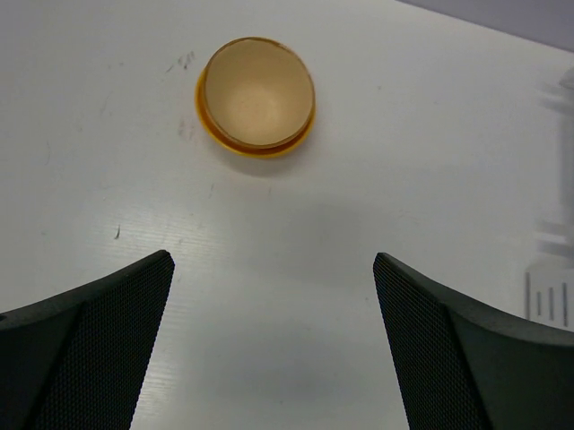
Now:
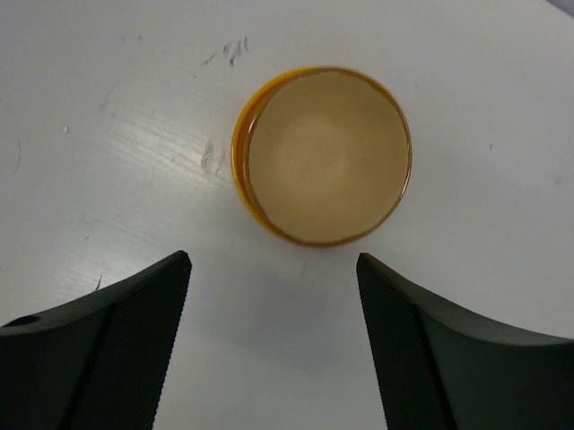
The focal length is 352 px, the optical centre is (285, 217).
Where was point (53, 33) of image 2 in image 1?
[63, 72]
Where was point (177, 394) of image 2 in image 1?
[194, 309]
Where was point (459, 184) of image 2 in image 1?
[365, 115]
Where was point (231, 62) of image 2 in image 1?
[185, 67]
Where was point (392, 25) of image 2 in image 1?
[286, 27]
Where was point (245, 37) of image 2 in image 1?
[190, 51]
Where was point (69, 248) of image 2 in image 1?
[93, 209]
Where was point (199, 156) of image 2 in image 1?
[176, 130]
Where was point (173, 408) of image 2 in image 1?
[194, 322]
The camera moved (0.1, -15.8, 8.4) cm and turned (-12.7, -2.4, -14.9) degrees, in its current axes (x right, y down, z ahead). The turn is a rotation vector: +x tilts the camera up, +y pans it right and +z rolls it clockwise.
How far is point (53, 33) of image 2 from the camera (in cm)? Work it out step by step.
Match in image 1: (63, 72)
Lens distortion: small
With the camera's turn undone = (63, 72) rotated by (12.7, 2.4, 14.9) degrees = (113, -85)
Parallax in y = -85 − 33 = -118 px
Pixels from centre = -85 − 217 = -302 px
Depth = (focal length × move down − pixels from centre × move ahead) ÷ parallax = (352 × (-15.8) − (-302) × 8.4) ÷ (-118) = (-5561.6 − (-2536.8)) ÷ (-118) = -3024.8 ÷ (-118) = 25.6 cm
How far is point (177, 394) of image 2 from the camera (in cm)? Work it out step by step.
Match in image 1: (194, 309)
Lens distortion: small
With the camera's turn undone = (194, 309) rotated by (12.7, 2.4, 14.9) degrees = (202, 206)
Parallax in y = 206 − 394 = -188 px
Pixels from centre = 206 − 217 = -11 px
Depth = (focal length × move down − pixels from centre × move ahead) ÷ parallax = (352 × (-15.8) − (-11) × 8.4) ÷ (-188) = (-5561.6 − (-92.4)) ÷ (-188) = -5469.2 ÷ (-188) = 29.1 cm
